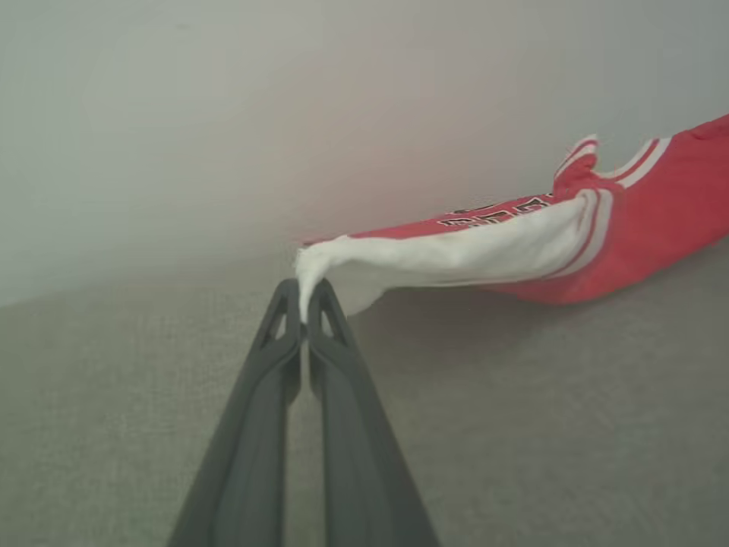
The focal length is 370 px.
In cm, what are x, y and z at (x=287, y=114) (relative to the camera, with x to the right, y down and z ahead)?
(-8.9, -18.5, 41.7)

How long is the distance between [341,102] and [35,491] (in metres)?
0.427

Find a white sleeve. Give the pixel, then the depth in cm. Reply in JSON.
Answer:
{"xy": [444, 255], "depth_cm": 14.5}

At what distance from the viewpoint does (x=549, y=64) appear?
18.31 inches

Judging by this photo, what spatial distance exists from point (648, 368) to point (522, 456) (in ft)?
0.313

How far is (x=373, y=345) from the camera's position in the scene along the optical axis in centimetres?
22.7

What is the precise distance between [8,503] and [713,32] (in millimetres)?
832

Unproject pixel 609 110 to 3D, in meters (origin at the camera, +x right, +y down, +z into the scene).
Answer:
(0.331, -0.222, 0.523)

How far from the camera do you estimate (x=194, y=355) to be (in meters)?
0.221

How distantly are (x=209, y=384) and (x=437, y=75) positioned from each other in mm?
415

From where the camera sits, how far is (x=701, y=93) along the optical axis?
0.537m

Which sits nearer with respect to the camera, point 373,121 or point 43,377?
point 43,377

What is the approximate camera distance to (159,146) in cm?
39.7

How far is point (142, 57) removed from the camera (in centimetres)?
34.3

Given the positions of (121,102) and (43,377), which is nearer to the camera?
(43,377)

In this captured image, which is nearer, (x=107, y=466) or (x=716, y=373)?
(x=107, y=466)

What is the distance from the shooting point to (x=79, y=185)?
382 millimetres

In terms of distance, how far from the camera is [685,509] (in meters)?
0.159
